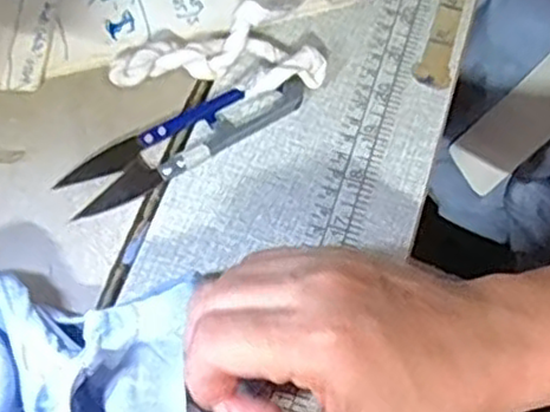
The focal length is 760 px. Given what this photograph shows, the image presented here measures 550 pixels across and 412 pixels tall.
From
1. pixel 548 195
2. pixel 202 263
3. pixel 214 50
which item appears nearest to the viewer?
pixel 202 263

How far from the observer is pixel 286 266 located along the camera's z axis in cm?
26.1

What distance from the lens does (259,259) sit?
278mm

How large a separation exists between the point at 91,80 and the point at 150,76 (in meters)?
0.03

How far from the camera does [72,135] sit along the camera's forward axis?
35.6 centimetres

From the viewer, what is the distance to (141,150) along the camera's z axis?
1.156 feet

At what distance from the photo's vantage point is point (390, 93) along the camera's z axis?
36.8 centimetres

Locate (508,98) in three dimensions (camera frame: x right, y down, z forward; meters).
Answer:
(0.174, -0.080, 0.560)

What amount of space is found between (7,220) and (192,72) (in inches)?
4.29

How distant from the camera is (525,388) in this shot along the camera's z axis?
260 mm

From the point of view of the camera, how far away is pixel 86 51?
0.38 meters

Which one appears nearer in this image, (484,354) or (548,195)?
(484,354)

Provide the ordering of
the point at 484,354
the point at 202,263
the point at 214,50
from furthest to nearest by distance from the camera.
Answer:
the point at 214,50
the point at 202,263
the point at 484,354

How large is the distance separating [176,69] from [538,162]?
30.3 centimetres

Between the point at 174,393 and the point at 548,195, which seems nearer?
the point at 174,393

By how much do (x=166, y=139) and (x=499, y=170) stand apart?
309mm

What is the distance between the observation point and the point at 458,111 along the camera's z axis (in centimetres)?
59.3

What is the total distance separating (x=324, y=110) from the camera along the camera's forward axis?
1.195ft

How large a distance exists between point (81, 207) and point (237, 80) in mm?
98

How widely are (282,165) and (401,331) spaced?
127 millimetres

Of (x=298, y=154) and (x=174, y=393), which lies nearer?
(x=174, y=393)

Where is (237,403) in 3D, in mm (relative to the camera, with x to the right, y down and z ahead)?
(-13, 67, 260)

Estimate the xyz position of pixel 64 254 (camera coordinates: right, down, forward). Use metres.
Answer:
(-0.090, 0.021, 0.331)
